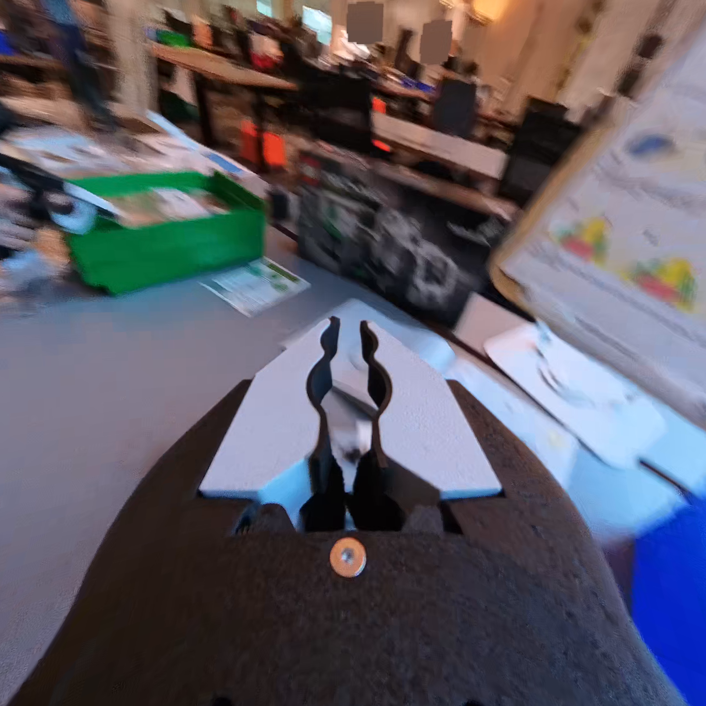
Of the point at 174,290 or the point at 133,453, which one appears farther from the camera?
the point at 174,290

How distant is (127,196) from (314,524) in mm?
643

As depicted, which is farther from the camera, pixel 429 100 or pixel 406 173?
pixel 429 100

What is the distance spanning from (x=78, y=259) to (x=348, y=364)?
0.38 m

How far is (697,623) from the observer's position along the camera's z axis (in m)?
0.21

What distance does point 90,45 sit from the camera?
36.07 inches

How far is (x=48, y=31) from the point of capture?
0.88m

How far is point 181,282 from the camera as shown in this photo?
50.2 centimetres

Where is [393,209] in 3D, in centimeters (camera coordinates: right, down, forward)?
(6.2, -22.1, 45.5)

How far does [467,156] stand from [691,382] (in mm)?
1840

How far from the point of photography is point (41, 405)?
0.32 meters

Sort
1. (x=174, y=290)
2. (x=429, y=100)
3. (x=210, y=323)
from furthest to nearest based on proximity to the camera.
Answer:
1. (x=429, y=100)
2. (x=174, y=290)
3. (x=210, y=323)

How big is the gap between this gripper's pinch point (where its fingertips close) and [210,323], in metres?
0.36

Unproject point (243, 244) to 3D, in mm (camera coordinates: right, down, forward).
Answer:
(-201, -200, 545)

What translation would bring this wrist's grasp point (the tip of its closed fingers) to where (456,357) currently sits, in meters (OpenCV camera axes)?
(0.161, 0.022, 0.305)

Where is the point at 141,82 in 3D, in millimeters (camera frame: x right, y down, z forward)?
(-586, -750, 821)

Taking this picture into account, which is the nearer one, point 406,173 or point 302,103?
point 406,173

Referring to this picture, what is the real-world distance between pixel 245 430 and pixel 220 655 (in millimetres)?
44

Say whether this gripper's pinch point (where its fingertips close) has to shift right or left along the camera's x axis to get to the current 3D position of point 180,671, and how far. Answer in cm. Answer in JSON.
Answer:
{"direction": "left", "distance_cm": 2.2}

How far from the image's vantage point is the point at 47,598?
22.1 centimetres

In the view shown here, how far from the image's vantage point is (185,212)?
0.53 m

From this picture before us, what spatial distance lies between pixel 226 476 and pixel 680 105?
52.3 cm

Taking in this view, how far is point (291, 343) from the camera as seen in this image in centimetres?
44.1

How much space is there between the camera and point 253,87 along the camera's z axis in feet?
8.96

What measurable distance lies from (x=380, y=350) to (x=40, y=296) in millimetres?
568

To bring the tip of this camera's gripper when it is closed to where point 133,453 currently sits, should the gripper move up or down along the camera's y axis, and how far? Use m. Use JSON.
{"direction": "down", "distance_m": 0.117}

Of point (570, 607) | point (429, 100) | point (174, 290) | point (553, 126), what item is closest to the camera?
point (570, 607)
